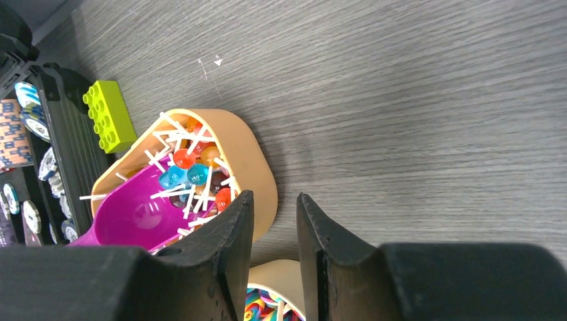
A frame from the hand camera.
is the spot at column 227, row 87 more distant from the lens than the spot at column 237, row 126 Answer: Yep
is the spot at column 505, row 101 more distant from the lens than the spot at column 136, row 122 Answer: Nope
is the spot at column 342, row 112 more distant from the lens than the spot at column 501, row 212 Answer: Yep
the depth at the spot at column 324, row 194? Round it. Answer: 18 centimeters
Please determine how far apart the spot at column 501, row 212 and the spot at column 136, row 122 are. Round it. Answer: 29 centimeters
